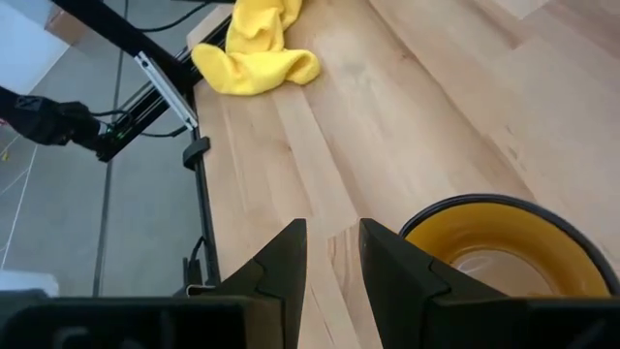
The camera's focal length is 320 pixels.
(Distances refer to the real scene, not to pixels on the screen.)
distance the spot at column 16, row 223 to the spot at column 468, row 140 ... 414.5 centimeters
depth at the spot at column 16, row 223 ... 309.4 centimeters
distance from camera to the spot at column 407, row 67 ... 36.3 centimeters
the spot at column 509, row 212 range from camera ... 18.2 centimeters
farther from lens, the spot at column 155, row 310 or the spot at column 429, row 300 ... the spot at column 429, row 300
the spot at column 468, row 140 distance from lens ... 29.6 centimeters
